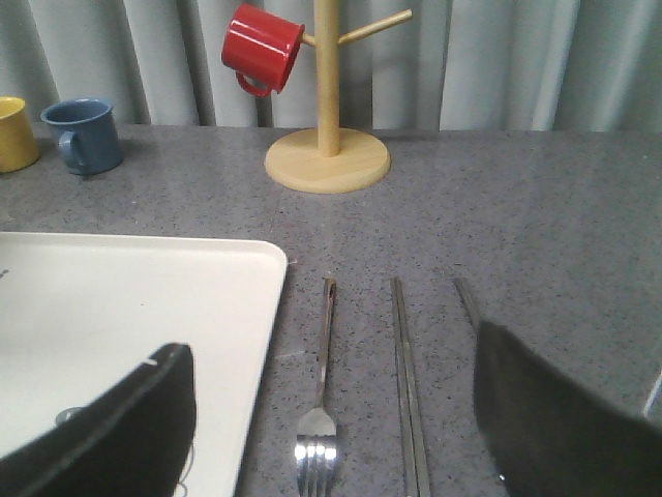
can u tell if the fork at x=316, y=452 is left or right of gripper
Left
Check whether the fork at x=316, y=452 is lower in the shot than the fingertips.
Yes
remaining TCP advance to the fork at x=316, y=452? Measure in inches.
5.6 inches
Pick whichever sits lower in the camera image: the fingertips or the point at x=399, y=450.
The point at x=399, y=450
